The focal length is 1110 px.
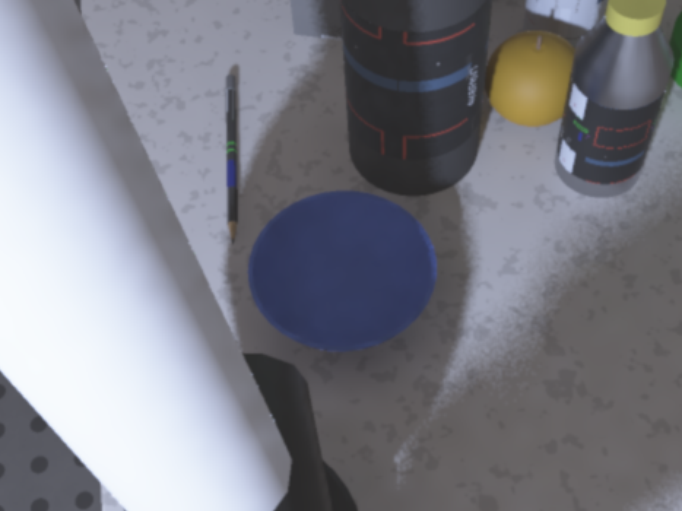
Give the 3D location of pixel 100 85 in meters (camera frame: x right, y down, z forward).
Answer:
(-0.060, -0.043, 0.274)

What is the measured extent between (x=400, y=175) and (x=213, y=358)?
0.37 meters

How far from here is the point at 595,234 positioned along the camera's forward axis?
0.72 metres

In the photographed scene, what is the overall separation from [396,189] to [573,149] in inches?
4.51

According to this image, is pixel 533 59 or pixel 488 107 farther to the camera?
pixel 488 107

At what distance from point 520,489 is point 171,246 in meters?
0.36

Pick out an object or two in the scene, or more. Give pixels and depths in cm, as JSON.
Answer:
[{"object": "bowl", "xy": [342, 270], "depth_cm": 71.2}, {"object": "bottle", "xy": [615, 94], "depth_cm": 65.4}, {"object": "pencil", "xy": [231, 156], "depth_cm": 76.2}]

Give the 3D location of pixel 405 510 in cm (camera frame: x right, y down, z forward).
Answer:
(3.5, 14.2, 63.1)

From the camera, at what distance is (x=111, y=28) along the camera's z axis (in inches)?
33.24

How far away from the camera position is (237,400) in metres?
0.41

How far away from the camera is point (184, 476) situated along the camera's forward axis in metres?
0.41

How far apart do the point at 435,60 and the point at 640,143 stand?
0.15 m

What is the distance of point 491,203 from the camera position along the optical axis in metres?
0.74

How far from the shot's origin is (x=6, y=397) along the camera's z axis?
1520 millimetres

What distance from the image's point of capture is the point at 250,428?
0.43 meters

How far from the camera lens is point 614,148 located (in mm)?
694
